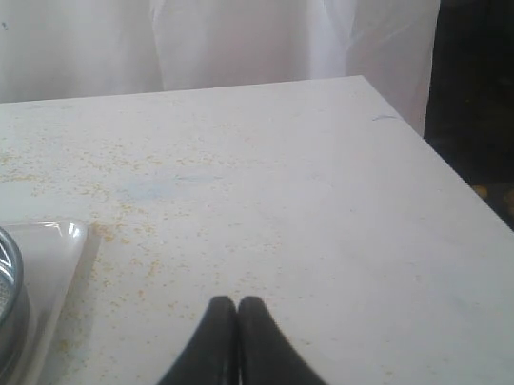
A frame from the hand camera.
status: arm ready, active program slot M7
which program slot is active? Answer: slot M7
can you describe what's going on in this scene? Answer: a dark gripper is pointing over a pale tabletop that's mostly empty and has some faint stains and specks on it. at the left edge there's part of a light tray with a grey rounded item in it. behind the table there's a whitish sheet or curtain, with a dark area off to the right.
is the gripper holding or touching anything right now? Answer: no, the gripper doesn't seem to be holding anything.
Is the tray at (57,251) less than 8 inches from the gripper's fingertips? Reply YES or NO. Answer: NO
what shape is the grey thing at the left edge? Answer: it looks round, with a curved rim, though only part of it is in view.
